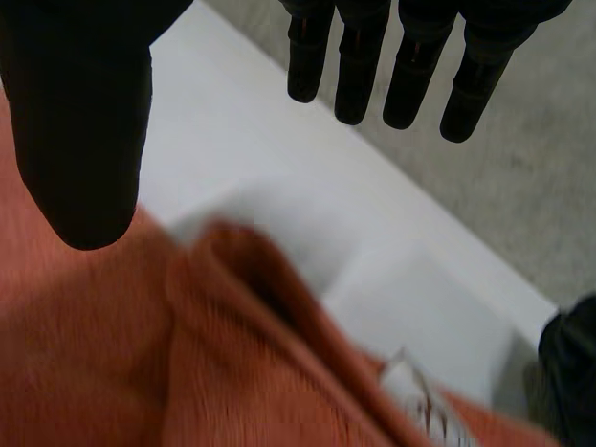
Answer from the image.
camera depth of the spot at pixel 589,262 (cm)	49.4
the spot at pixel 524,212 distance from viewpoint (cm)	50.4
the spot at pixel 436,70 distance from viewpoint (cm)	48.4
